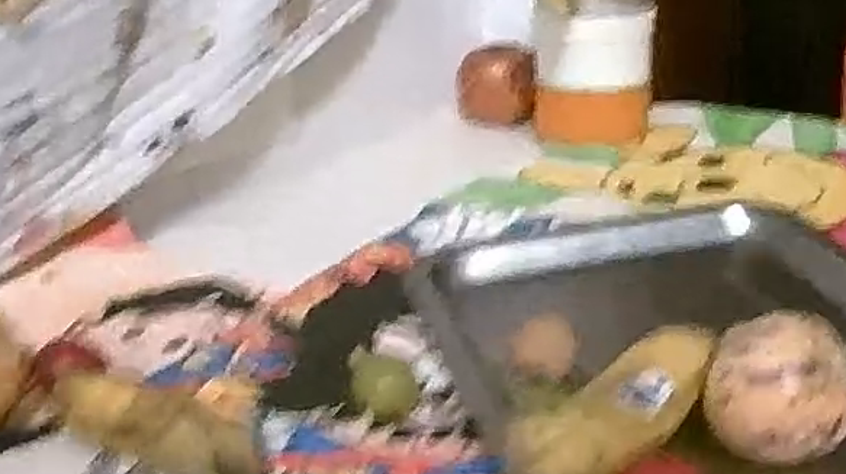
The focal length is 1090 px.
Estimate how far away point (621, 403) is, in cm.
35.0
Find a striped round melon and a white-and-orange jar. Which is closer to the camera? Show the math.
Striped round melon: at (779, 405), depth ≈ 35.3 cm
White-and-orange jar: at (597, 76), depth ≈ 70.7 cm
Comparison: 35.3 < 70.7
Closer to the camera: striped round melon
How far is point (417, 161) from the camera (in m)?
0.707
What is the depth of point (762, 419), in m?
0.356
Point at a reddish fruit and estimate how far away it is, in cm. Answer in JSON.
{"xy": [495, 83], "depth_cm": 76.9}
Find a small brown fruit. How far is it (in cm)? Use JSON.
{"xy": [546, 339], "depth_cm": 42.5}
